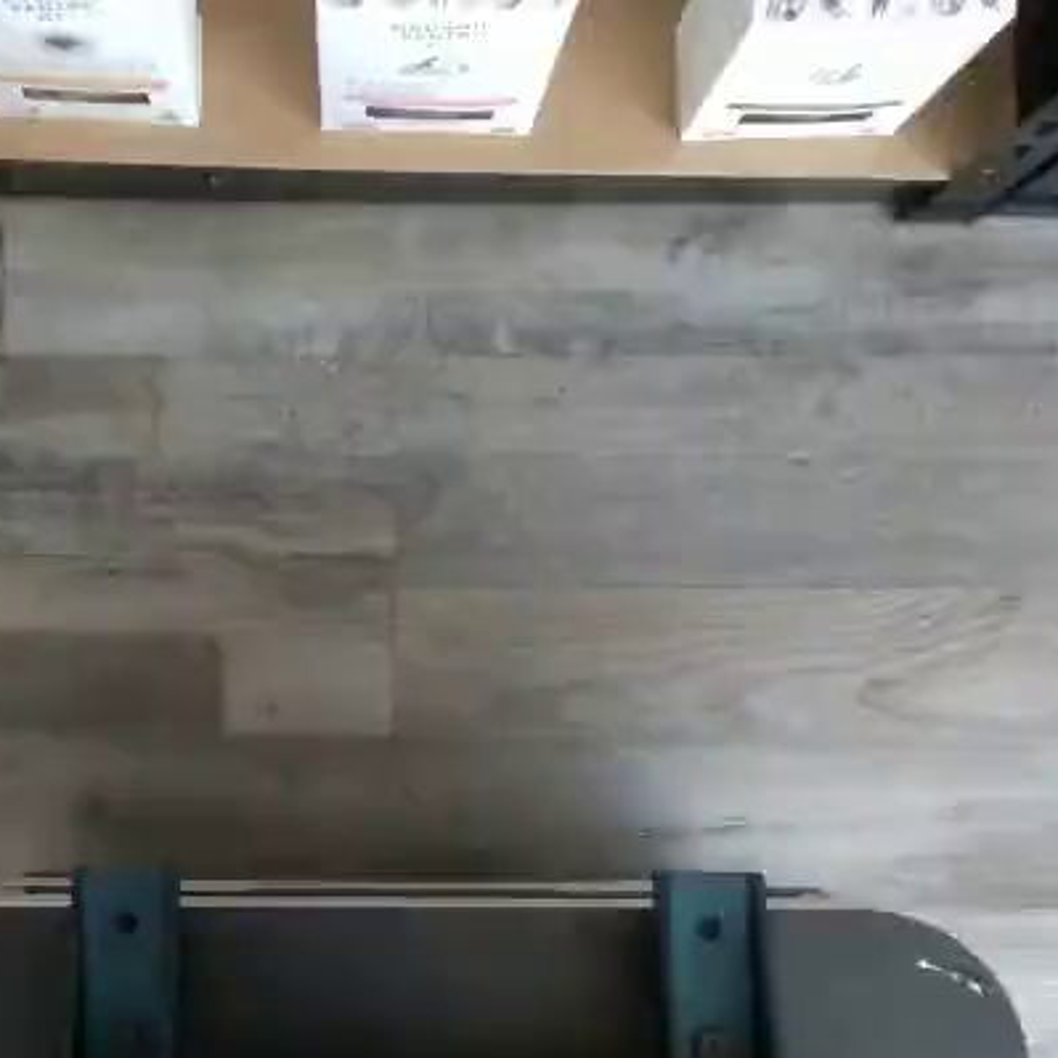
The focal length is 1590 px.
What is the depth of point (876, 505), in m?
0.985
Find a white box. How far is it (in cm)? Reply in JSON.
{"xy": [770, 67], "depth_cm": 80.4}
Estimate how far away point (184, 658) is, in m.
0.993
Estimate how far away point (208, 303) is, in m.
0.998
